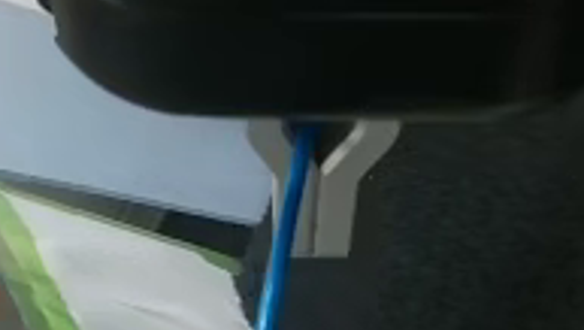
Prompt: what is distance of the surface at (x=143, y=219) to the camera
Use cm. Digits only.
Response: 98.6

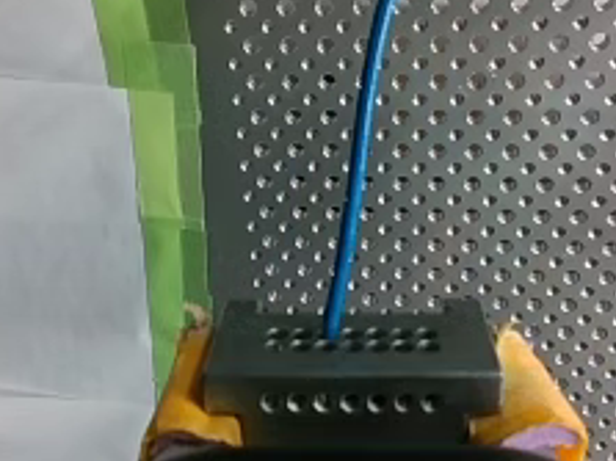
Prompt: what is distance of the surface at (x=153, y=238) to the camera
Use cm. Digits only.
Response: 51.9

